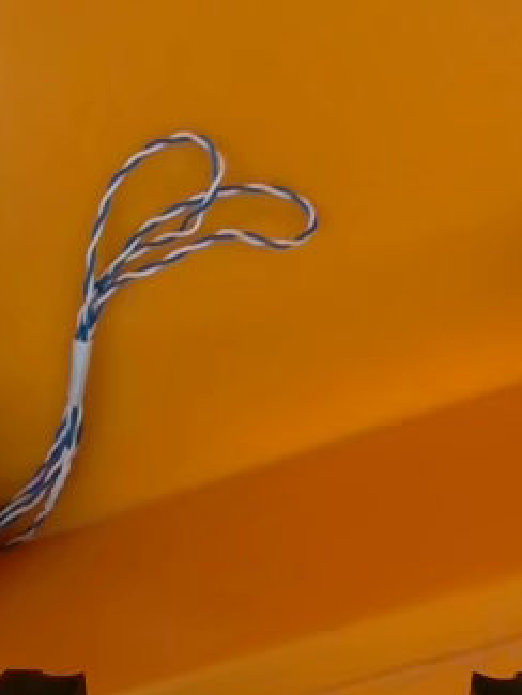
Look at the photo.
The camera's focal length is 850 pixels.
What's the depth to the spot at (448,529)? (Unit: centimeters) approx. 20.1 cm
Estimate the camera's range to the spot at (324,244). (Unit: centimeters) approx. 21.5 cm
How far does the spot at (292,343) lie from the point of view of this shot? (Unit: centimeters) approx. 22.7 cm
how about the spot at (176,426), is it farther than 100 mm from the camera yes
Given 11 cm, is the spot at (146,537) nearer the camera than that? no
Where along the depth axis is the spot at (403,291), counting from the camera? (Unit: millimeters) approx. 220 mm
